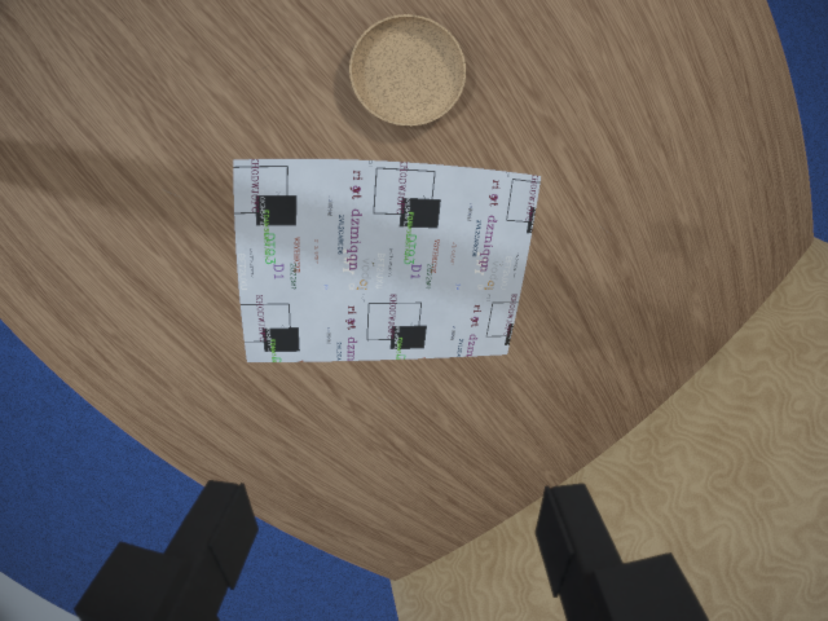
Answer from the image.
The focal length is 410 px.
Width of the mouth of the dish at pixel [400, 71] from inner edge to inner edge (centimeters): 9.7
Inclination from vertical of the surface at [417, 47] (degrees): 90
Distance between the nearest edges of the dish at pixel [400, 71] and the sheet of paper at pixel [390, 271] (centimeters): 3.6
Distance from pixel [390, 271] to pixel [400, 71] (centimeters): 19.0
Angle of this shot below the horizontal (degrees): 61
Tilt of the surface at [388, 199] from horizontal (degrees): 0
